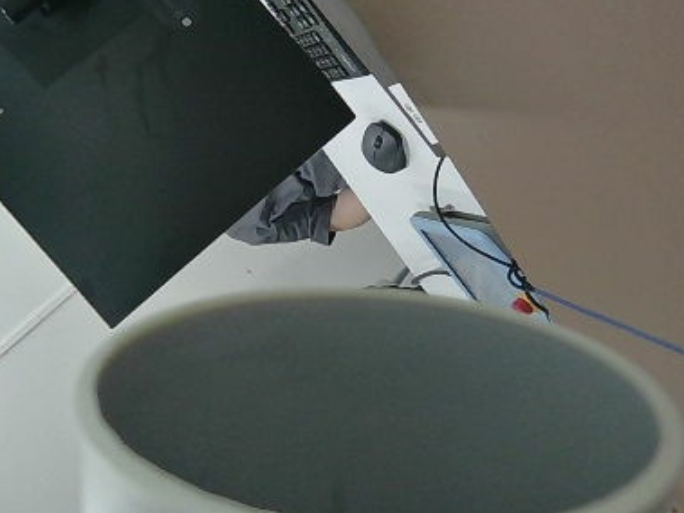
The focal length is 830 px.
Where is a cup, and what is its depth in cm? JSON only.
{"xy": [316, 466], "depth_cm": 15.5}
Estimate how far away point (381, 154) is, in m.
1.198
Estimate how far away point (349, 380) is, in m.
0.154
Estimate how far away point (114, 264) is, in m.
0.767
